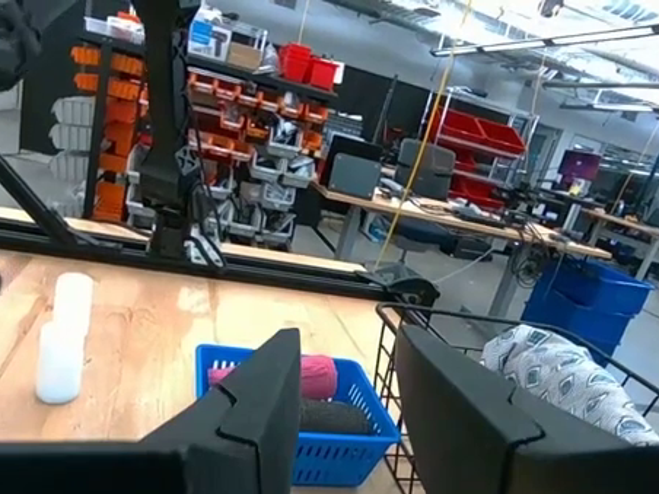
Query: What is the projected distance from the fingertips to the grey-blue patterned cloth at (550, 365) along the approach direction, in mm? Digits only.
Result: 237
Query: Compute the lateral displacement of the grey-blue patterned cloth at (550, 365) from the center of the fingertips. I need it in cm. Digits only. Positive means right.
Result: 19.1
